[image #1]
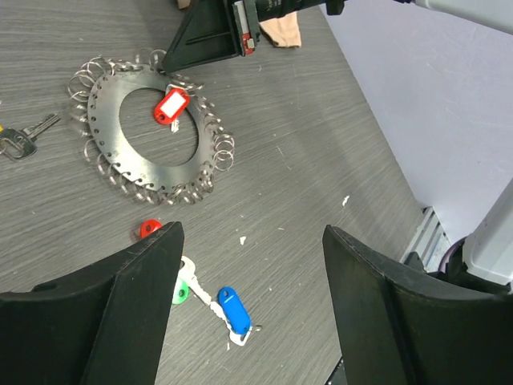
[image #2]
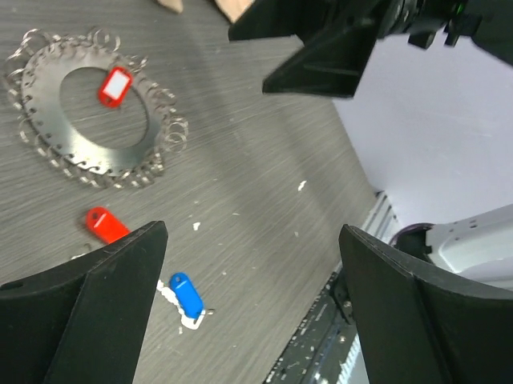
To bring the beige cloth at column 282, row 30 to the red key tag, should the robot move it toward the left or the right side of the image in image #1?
left
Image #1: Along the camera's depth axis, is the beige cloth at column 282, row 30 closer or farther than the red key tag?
farther
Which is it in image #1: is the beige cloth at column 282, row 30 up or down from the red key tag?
up
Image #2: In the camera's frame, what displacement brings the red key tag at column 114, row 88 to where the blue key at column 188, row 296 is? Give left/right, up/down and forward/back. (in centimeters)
right 7.4 cm, down 20.6 cm, back 0.5 cm
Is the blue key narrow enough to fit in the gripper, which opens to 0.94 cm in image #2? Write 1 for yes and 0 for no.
0
